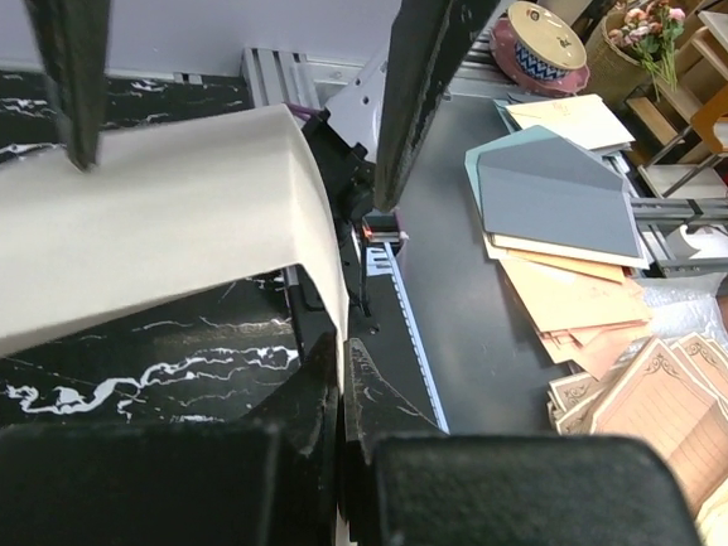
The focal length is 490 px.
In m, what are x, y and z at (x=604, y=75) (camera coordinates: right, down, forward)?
(1.131, -0.930, 2.346)

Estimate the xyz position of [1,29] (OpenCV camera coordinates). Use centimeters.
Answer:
(-41.9, -28.2, 56.2)

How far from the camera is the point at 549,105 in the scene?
0.808 meters

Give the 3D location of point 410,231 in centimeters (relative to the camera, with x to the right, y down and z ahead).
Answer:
(5.7, -5.0, 60.5)

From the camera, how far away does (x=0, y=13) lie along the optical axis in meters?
0.552

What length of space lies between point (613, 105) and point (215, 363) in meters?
2.582

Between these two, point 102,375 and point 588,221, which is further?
point 588,221

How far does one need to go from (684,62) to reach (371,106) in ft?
8.522

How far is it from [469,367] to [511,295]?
122 mm

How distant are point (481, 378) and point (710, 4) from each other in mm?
2974

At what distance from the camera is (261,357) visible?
1.527 feet

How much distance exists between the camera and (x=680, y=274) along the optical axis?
0.696m

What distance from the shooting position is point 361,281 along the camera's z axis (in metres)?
0.536

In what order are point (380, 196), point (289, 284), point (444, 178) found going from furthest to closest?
point (444, 178)
point (289, 284)
point (380, 196)

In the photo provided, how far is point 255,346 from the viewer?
47.0 centimetres

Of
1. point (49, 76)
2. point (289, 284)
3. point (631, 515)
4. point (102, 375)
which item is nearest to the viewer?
point (631, 515)

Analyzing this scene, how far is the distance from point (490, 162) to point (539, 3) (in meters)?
0.391

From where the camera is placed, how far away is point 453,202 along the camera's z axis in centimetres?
65.5

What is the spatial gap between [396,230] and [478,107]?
1.050 feet

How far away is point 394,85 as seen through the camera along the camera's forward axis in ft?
0.505

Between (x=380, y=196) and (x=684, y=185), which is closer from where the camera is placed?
(x=380, y=196)

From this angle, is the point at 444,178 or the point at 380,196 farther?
the point at 444,178

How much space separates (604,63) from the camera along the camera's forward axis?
232.2 centimetres
